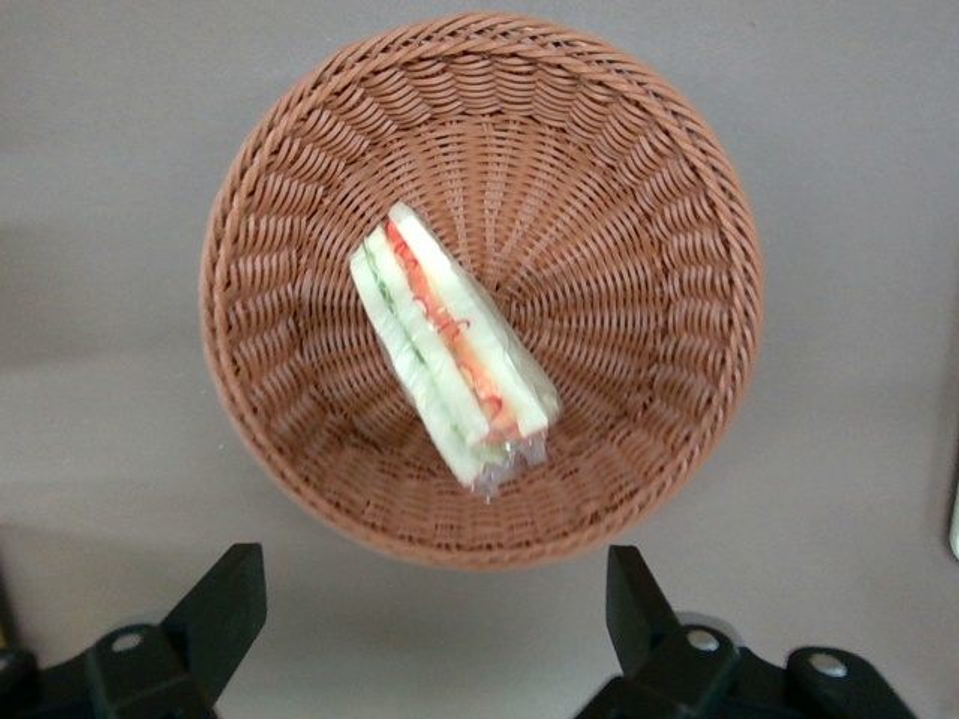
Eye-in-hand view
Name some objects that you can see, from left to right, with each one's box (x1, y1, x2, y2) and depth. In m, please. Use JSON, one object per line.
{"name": "brown wicker basket", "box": [201, 13, 761, 569], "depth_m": 0.328}
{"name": "wrapped sandwich", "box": [351, 202, 560, 496], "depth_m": 0.248}

